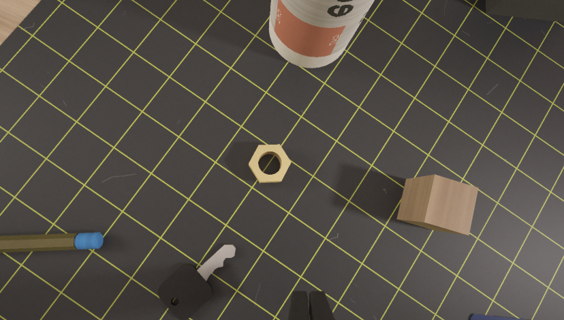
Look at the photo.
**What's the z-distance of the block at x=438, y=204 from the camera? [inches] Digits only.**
6.3

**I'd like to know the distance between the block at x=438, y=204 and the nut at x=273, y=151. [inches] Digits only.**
3.3

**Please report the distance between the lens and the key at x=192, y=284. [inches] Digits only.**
6.8

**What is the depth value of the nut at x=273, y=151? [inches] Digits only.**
7.0

